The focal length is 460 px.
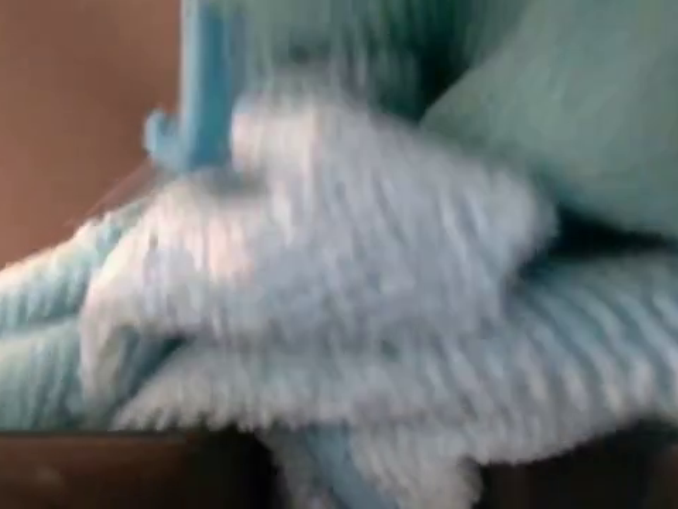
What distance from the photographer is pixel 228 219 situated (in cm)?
5.4

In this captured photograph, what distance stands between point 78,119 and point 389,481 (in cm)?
12.9

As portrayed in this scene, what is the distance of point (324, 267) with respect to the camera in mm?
52

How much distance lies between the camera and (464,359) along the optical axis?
0.053 metres

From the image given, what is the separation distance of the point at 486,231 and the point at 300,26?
1.52 inches

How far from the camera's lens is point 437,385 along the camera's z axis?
0.053 meters

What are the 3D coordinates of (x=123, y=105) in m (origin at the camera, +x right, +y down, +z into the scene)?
(-0.062, -0.043, 0.127)

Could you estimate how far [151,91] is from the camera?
0.414ft

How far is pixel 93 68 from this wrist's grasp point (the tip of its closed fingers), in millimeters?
102

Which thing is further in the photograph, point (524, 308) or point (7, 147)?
point (7, 147)

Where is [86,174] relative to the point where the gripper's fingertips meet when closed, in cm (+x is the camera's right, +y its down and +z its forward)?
(-7.8, -4.4, 2.4)

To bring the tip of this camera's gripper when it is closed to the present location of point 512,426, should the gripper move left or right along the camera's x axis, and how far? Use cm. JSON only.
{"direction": "right", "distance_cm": 1.8}

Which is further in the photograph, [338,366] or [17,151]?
[17,151]

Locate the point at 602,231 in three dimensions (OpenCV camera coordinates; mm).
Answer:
(32, -3, 58)

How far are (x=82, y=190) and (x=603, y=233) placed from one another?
5.36 inches

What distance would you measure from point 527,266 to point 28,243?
0.148m

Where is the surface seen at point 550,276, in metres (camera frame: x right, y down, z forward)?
(0.025, 0.003, 0.057)

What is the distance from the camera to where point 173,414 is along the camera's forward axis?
0.054 meters

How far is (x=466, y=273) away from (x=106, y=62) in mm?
121

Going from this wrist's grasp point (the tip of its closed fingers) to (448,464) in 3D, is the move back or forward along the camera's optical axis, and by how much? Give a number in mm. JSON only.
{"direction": "back", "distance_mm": 55}

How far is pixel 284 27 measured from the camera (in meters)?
0.064

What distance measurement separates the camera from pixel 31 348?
5.9 centimetres

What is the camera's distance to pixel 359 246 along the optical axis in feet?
0.171

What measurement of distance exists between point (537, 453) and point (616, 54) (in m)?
0.045

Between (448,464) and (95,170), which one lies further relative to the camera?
(95,170)
